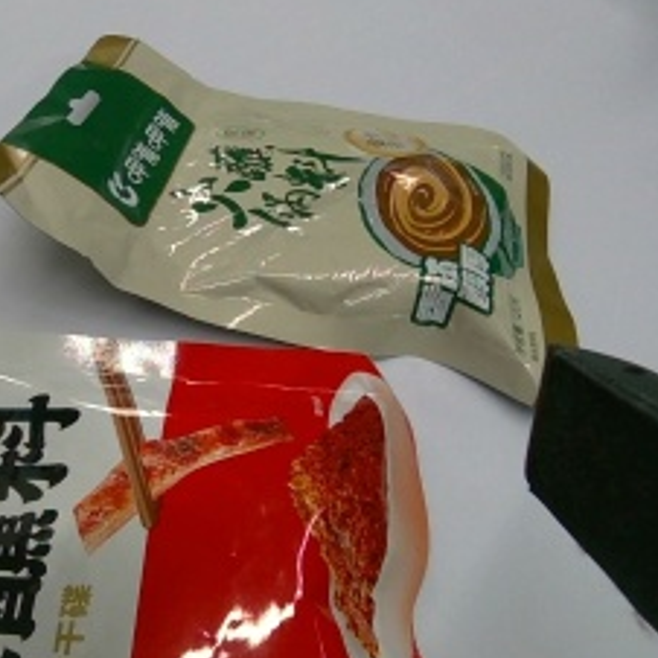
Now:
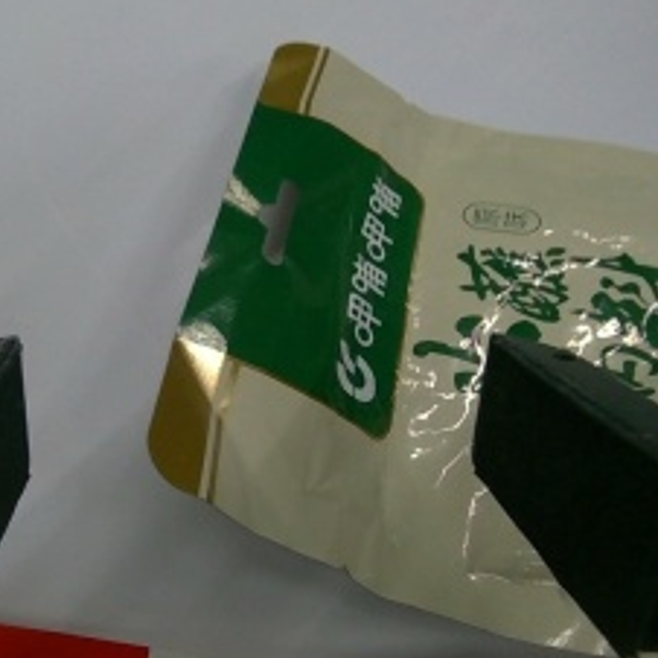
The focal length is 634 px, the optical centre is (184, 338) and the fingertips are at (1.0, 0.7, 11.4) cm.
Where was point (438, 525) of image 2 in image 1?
[167, 269]
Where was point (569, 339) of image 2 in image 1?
[268, 188]
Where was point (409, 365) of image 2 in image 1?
[164, 198]
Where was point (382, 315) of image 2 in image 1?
[151, 173]
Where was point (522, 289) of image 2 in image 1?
[244, 165]
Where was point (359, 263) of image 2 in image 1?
[140, 145]
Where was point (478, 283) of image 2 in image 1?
[218, 162]
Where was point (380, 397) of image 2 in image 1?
[141, 208]
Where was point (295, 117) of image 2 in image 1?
[108, 68]
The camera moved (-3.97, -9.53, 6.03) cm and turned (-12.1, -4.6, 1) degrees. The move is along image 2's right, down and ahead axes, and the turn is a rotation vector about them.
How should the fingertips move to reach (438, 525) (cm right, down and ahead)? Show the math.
Same point in image 1: (167, 269)
Lens distortion: small
Without the rotation = (167, 269) rotated by (12.1, 4.6, -1) degrees = (216, 128)
Shift in y = 128 - 525 = -397 px
Pixels from centre = 128 - 338 = -210 px
Depth = (focal length × move down - pixels from centre × move ahead) / shift = (634 × (-9.53) - (-210) × 6.03) / (-397) = (-6042.02 - (-1266.3)) / (-397) = -4775.72 / (-397) = 12.0 cm
Right of the camera = (x - centre x) × depth / focal length = (438 - 184) × 12.0 / 634 = 4.8 cm
Down from the camera = (y - centre y) × depth / focal length = (525 - 338) × 12.0 / 634 = 3.5 cm
Offset = (right, down, depth) - fingertips = (4.8, 3.5, 12.0) - (1.0, 0.7, 11.4) = (3.8, 2.8, 0.6) cm
Would the fingertips close on that exact spot? no
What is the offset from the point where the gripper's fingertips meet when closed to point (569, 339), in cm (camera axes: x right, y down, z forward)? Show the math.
Same point in image 1: (268, 188)
Lens distortion: small
Without the rotation = (268, 188) rotated by (12.1, 4.6, -1) degrees = (325, 31)
Shift in y = 31 - 339 = -308 px
Pixels from centre = 31 - 338 = -307 px
Depth = (focal length × move down - pixels from centre × move ahead) / shift = (634 × (-9.53) - (-307) × 6.03) / (-308) = (-6042.02 - (-1851.21)) / (-308) = -4190.81 / (-308) = 13.6 cm
Right of the camera = (x - centre x) × depth / focal length = (569 - 184) × 13.6 / 634 = 8.3 cm
Down from the camera = (y - centre y) × depth / focal length = (339 - 338) × 13.6 / 634 = 0.0 cm
Offset = (right, down, depth) - fingertips = (8.3, 0.0, 13.6) - (1.0, 0.7, 11.4) = (7.3, -0.7, 2.2) cm
Would the fingertips close on that exact spot? no
